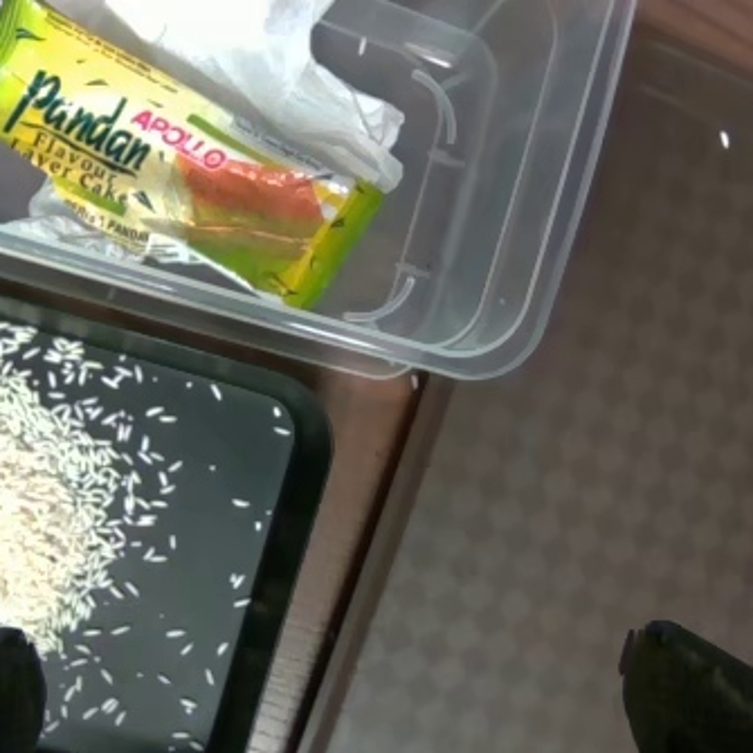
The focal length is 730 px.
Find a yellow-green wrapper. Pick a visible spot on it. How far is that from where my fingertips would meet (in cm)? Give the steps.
Where the fingertips would meet: at (320, 664), depth: about 9.5 cm
Yellow-green wrapper: at (158, 165), depth: about 24.6 cm
Ahead = object depth - fingertip depth = 24.6 - 9.5 = 15.1 cm
Right of the fingertips: about -5.6 cm
Down from the fingertips: about -11.5 cm
Total distance = sqrt(ahead^2 + right^2 + down^2) = sqrt(15.1^2 + (-5.6)^2 + (-11.5)^2) = 19.8 cm
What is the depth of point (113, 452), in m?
0.281
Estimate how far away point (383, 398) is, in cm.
29.3
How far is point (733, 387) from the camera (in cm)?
31.2
